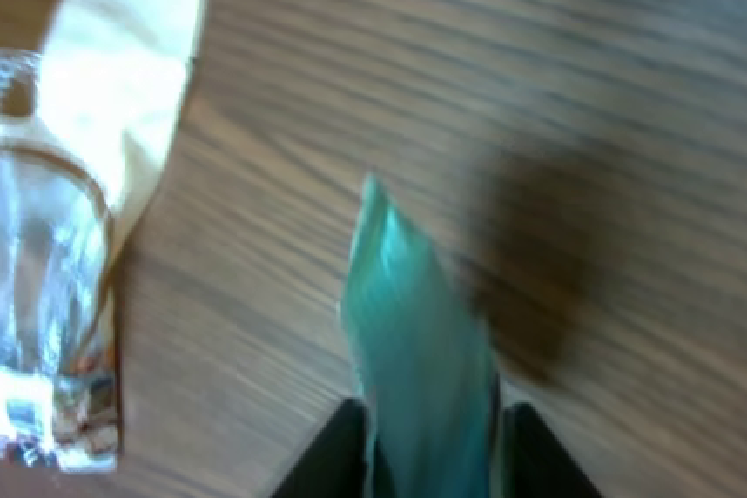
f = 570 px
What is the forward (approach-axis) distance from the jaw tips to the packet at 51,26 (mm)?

Around 127 mm forward.

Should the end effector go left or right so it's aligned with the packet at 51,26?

Left, that's it.

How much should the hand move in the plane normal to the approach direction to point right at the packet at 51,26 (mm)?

Go 138 mm left and 52 mm up.

